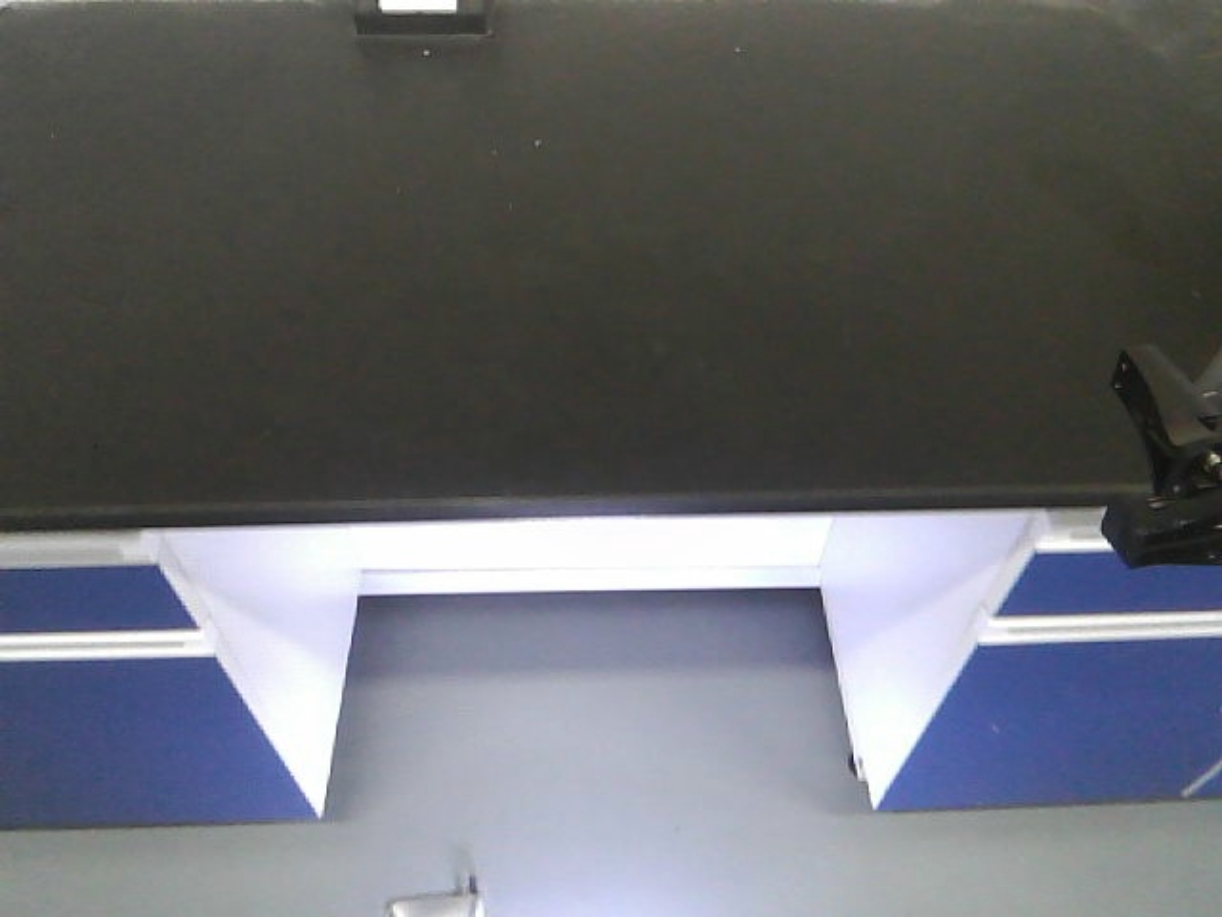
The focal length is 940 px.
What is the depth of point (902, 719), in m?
1.08
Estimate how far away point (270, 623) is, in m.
0.98
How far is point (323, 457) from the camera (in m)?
0.67
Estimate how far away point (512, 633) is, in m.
1.44
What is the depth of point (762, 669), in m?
1.41
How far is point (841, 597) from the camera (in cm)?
130.0
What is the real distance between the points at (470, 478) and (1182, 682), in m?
0.77
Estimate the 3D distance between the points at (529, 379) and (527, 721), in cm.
77.8
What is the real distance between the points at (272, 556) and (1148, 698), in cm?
92.2
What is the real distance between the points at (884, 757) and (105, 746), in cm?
88.6
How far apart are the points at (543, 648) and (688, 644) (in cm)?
22.0
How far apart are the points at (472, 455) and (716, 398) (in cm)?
18.9
